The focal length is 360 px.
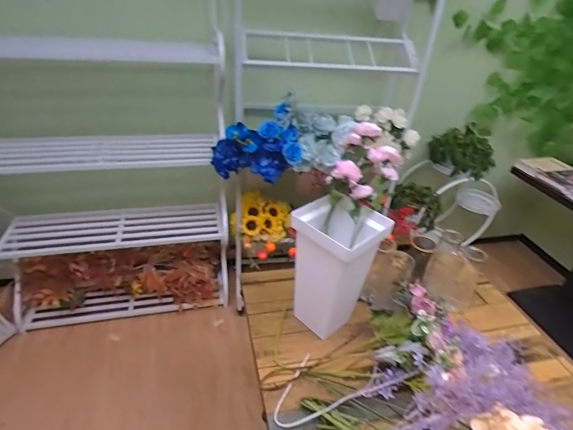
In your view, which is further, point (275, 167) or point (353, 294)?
point (275, 167)

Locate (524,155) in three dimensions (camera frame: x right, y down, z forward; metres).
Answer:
(1.277, -0.321, 1.940)

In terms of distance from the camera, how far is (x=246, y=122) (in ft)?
5.194

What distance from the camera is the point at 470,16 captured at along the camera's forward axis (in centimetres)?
154.1

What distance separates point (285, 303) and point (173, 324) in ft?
3.209

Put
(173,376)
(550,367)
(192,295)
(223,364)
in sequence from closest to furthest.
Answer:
(550,367)
(173,376)
(223,364)
(192,295)

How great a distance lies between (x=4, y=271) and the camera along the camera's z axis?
1.724m

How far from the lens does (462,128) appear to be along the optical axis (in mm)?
1779

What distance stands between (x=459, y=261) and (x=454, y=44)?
1.110 m

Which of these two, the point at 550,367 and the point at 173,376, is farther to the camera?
the point at 173,376

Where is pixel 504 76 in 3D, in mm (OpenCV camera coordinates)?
(1034, -655, 1716)

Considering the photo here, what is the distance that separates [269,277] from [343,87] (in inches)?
32.96

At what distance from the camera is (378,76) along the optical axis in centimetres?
148.4

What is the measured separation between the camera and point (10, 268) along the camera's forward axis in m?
1.594

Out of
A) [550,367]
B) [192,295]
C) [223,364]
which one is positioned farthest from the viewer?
[192,295]

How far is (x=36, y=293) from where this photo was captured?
5.553 ft

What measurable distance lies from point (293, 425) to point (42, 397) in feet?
3.682

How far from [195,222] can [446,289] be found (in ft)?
3.959

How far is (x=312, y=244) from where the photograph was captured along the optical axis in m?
0.772

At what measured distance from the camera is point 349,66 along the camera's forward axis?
1.384 metres

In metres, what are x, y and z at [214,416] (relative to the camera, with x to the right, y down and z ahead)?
(-0.266, 0.747, 1.345)

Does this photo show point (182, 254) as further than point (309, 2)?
Yes

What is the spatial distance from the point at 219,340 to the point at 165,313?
352 millimetres
